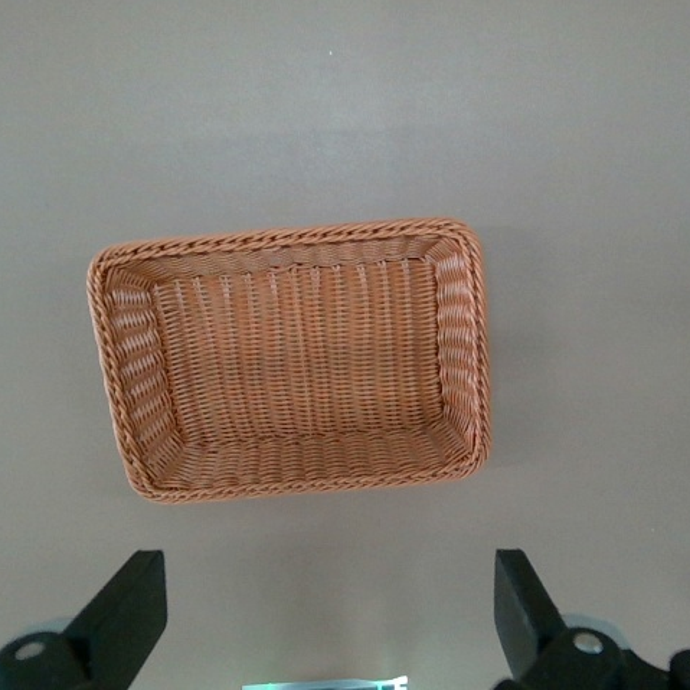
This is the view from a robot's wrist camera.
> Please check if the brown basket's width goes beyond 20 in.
no
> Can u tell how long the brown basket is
I make the brown basket about 13.5 in.
